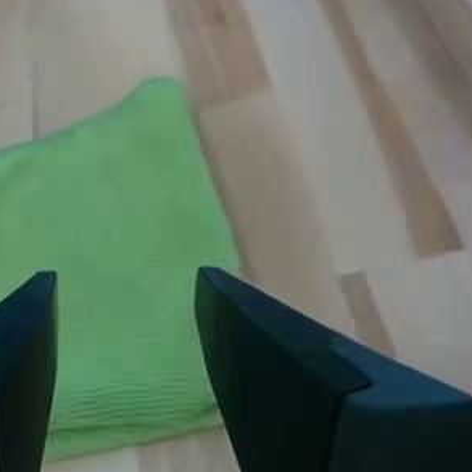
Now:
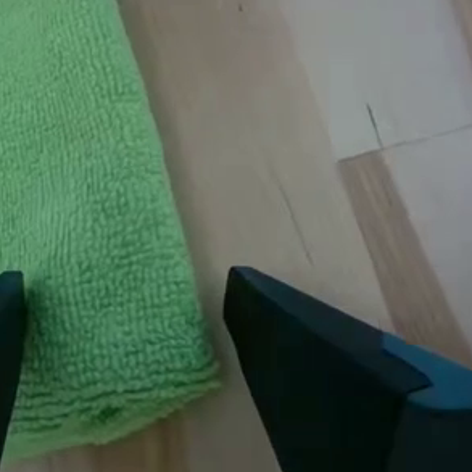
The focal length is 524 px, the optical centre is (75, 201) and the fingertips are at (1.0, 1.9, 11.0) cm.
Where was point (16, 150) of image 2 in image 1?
[152, 264]
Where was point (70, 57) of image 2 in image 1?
[184, 210]
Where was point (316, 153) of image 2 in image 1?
[325, 272]
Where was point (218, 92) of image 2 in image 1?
[270, 233]
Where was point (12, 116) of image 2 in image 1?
[148, 243]
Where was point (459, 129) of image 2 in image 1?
[404, 263]
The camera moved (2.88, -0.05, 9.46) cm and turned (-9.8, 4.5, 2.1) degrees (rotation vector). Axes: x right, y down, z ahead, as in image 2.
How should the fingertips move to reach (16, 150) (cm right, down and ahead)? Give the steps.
Match in image 1: (152, 264)
Lens distortion: small
Corrected for the turn = (152, 264) rotated by (9.8, -4.5, -2.1) degrees = (111, 172)
Disparity in x = 111 - 16 = 95 px
Pixels from centre = 111 - 75 = 36 px
Depth = (focal length * move right - pixels from centre * move ahead) / disparity = (524 * 2.88 - 36 * 9.46) / 95 = (1509.12 - 340.56) / 95 = 1168.56 / 95 = 12.3 cm
Right of the camera = (x - centre x) * depth / focal length = (16 - 75) * 12.3 / 524 = -1.4 cm
Down from the camera = (y - centre y) * depth / focal length = (150 - 201) * 12.3 / 524 = -1.2 cm
Offset = (right, down, depth) - fingertips = (-1.4, -1.2, 12.3) - (1.0, 1.9, 11.0) = (-2.4, -3.1, 1.3) cm
Between the fingers? no
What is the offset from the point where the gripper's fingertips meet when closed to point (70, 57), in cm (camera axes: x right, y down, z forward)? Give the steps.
Match in image 1: (184, 210)
Lens distortion: small
Corrected for the turn = (184, 210) rotated by (9.8, -4.5, -2.1) degrees = (141, 117)
Disparity in x = 141 - 70 = 71 px
Pixels from centre = 141 - 75 = 66 px
Depth = (focal length * move right - pixels from centre * move ahead) / disparity = (524 * 2.88 - 66 * 9.46) / 71 = (1509.12 - 624.36) / 71 = 884.76 / 71 = 12.5 cm
Right of the camera = (x - centre x) * depth / focal length = (70 - 75) * 12.5 / 524 = -0.1 cm
Down from the camera = (y - centre y) * depth / focal length = (57 - 201) * 12.5 / 524 = -3.4 cm
Offset = (right, down, depth) - fingertips = (-0.1, -3.4, 12.5) - (1.0, 1.9, 11.0) = (-1.1, -5.3, 1.5) cm
Between the fingers? no
